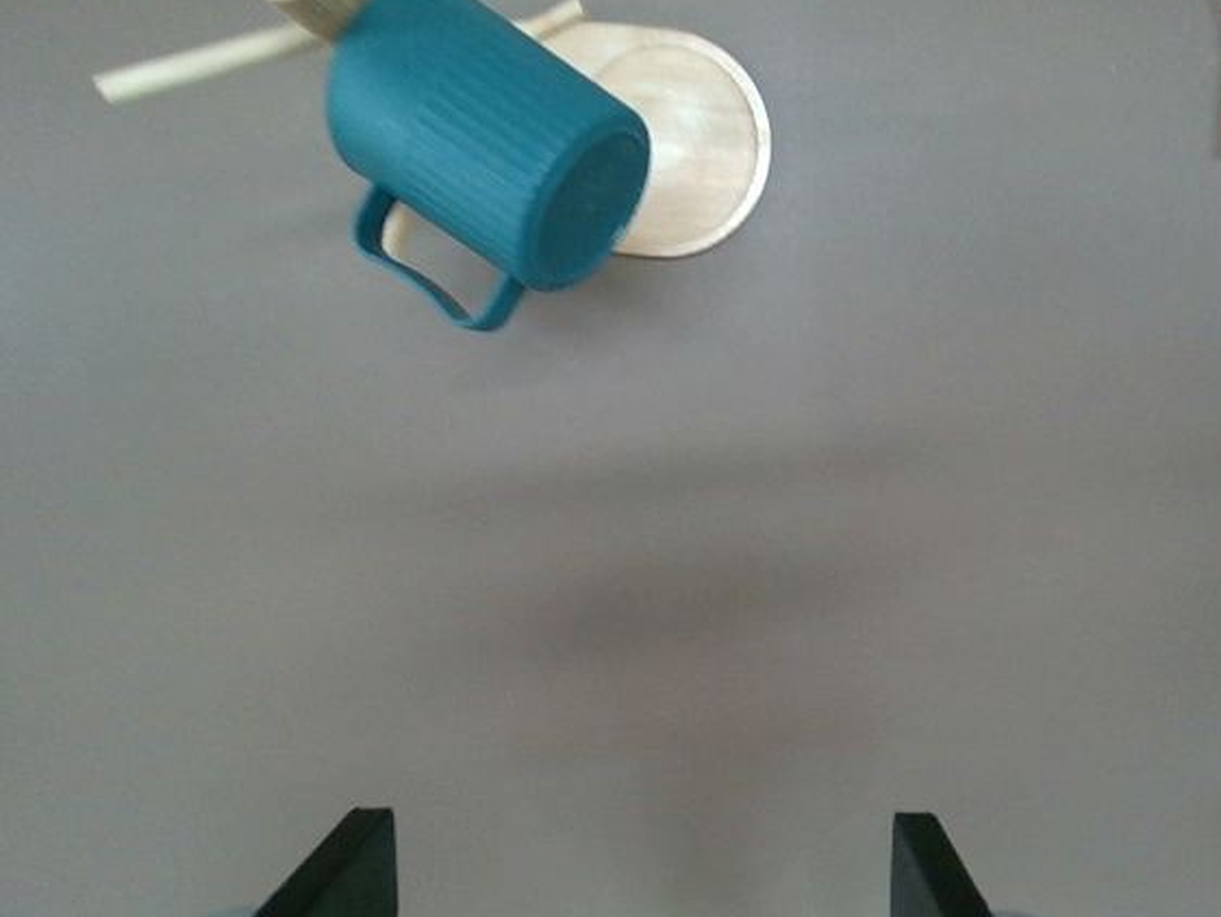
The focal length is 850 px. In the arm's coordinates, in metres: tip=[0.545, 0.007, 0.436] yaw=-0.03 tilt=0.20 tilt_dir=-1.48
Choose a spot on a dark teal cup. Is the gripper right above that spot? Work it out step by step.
Dark teal cup: pixel (470, 129)
Going straight down, the gripper lands at: (670, 418)
Error right in the picture ≈ -0.063 m
Error up in the picture ≈ 0.151 m
Picture right, in the arm's axes = (cos(yaw), sin(yaw)) = (cos(-0.03), sin(-0.03)) = (1.000, -0.030)
Picture up, in the arm's axes = (-sin(yaw), cos(yaw)) = (0.030, 1.000)
Move = error right × picture right + error up × picture up = -0.063 × (1.000, -0.030) + 0.151 × (0.030, 1.000) = (-0.058, 0.153) m
Goal = tip + move = (0.545, 0.007) + (-0.058, 0.153) = (0.487, 0.160) m
Length of the move = √((-0.058)² + 0.153²) = 0.164 m
Lined up (within 0.02 m)? 0.164 ≥ 0.02, so no
